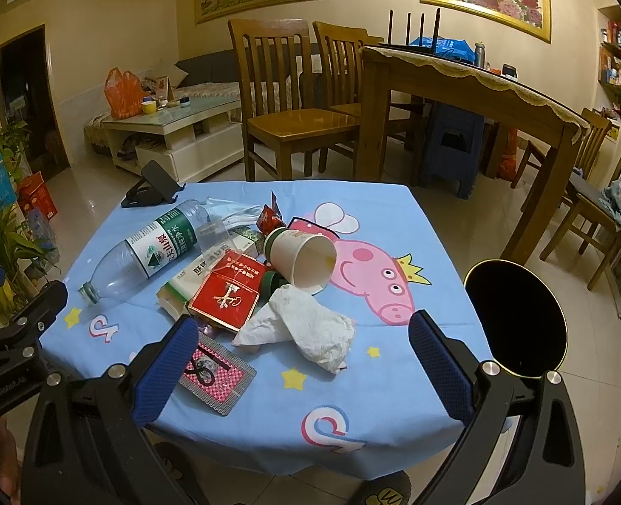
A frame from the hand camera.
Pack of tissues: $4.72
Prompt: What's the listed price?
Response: $4.72

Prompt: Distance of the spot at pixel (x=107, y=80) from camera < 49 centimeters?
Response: no

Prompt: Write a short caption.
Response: A robot gripper faces a pile of litter on a cartoon-print tablecloth.

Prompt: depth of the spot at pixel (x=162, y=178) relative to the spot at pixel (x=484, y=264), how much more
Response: Just about 6.9 centimeters.

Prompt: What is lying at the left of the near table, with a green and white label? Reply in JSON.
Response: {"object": "clear plastic bottle"}

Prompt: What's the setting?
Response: It's a home living and dining area with a tiled floor and wooden furniture.

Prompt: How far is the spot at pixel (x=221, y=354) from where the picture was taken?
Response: Roughly 24.2 centimeters from the viewpoint.

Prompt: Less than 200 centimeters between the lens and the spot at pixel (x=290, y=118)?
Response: yes

